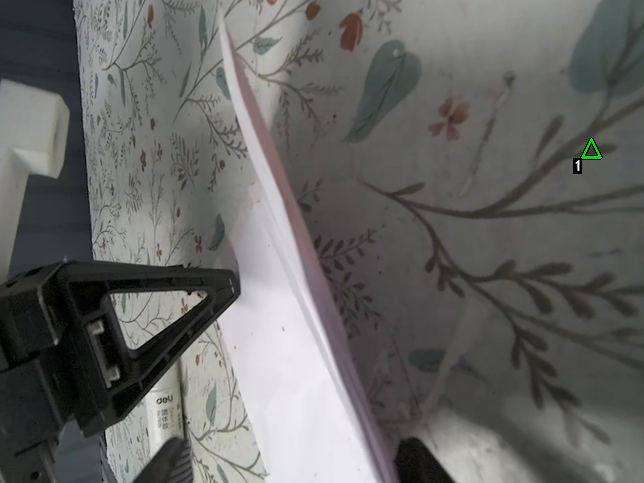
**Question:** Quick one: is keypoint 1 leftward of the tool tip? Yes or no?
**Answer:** no

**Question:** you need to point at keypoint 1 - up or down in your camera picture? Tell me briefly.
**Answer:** Up, in the image.

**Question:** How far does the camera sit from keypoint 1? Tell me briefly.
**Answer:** The camera is 7.7 cm from keypoint 1.

